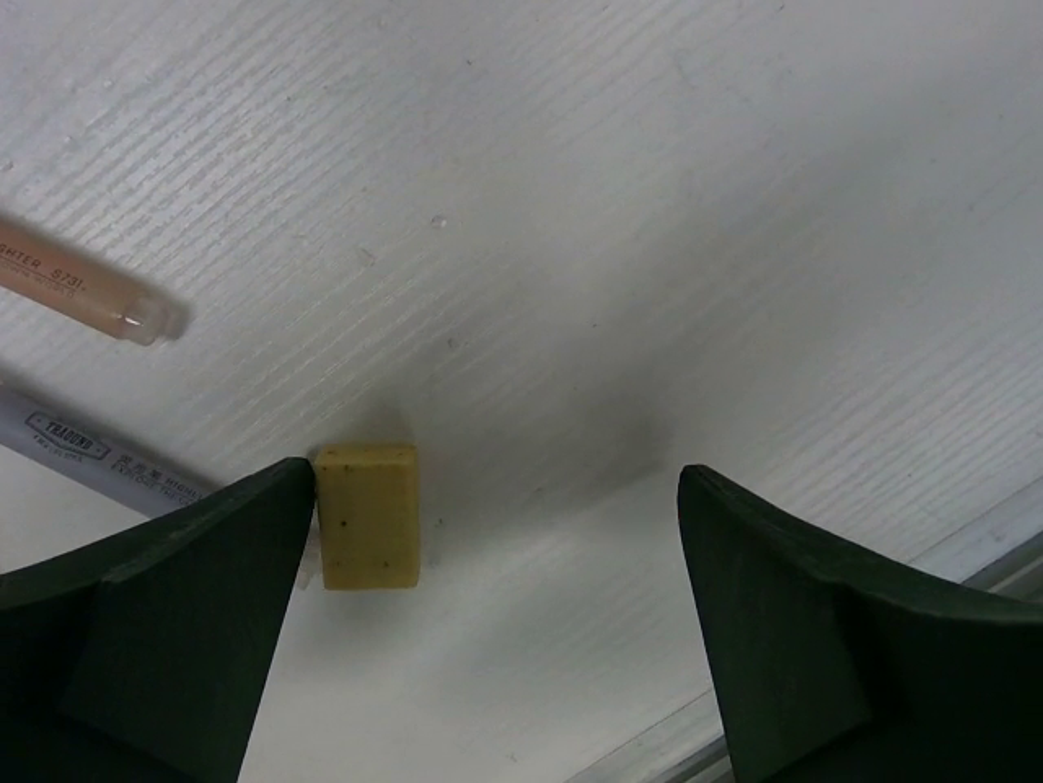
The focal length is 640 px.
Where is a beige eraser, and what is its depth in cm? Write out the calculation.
Location: (367, 482)
Edge pixels: (364, 446), (370, 588)
Size in the image = √((370 − 364)² + (588 − 446)²) = 142 px
Real size ≈ 3.3 cm
Depth = focal length × real size ÷ size in the image = 640 × 3.3 ÷ 142 = 14.9 cm
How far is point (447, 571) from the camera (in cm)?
16.1
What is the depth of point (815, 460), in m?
0.160
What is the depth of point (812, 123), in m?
0.136
